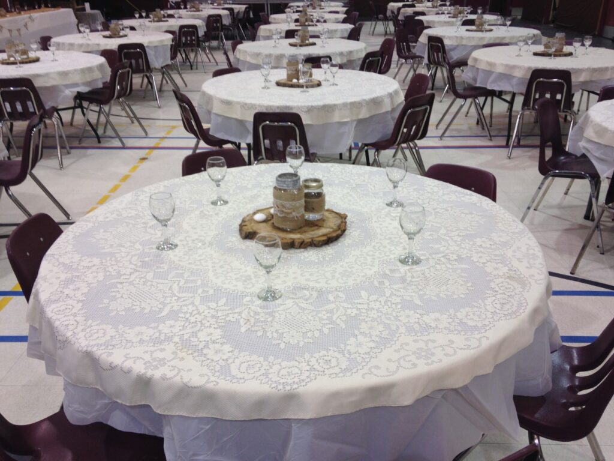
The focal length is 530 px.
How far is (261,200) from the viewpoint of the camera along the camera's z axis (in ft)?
7.54

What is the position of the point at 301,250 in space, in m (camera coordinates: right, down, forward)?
(-0.02, 0.07, 1.86)

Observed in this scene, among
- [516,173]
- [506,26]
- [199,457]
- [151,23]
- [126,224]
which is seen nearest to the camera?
[199,457]

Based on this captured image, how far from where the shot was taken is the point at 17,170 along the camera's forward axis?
12.4 feet

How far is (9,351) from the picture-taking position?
8.95 feet

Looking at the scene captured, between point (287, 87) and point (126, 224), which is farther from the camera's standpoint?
point (287, 87)

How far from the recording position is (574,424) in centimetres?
153

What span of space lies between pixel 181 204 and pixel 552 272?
7.88 feet

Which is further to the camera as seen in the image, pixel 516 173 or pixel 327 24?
pixel 327 24

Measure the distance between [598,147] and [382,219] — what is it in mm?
1983

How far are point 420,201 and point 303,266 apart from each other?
2.43 ft

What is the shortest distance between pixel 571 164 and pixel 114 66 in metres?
4.38

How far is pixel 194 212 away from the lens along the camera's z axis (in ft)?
7.16

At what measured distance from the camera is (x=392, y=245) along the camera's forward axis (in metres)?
1.86

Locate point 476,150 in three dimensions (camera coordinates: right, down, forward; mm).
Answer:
(1837, -868, 5734)

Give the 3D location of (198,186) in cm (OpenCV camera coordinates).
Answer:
(-50, -20, 246)

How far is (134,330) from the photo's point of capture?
144 centimetres

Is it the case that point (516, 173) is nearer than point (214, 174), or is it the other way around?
point (214, 174)

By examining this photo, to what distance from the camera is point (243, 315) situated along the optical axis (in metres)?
1.48

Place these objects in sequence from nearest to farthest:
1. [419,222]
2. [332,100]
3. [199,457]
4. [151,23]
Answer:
[199,457] < [419,222] < [332,100] < [151,23]

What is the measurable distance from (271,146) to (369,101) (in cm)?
84

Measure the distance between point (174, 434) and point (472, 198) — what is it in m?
1.54

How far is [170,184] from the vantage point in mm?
2492
